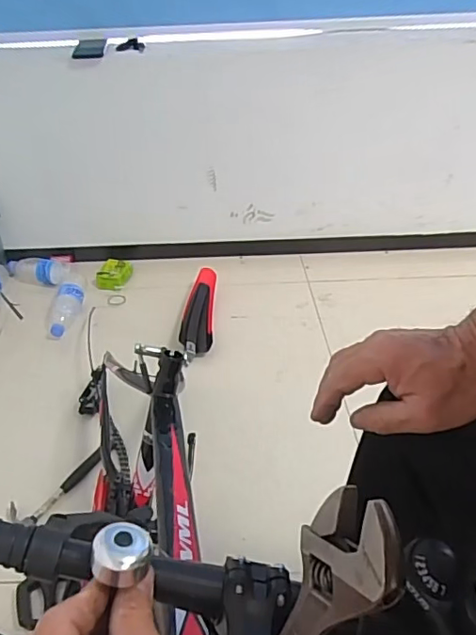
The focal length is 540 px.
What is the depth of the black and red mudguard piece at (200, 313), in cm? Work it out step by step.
Edges: (200, 269), (194, 358)
True size ≈ 21.9 cm
Apparent size = √((200 - 194)² + (358 - 269)²) = 89 px
Distance = focal length · true size / apparent size = 540 · 21.9 / 89 = 132.9 cm
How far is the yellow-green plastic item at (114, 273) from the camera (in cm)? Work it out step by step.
Edges: (95, 274), (132, 274)
True size ≈ 10.0 cm
Apparent size = 132 - 95 = 37 px
Distance = focal length · true size / apparent size = 540 · 10.0 / 37 = 145.9 cm
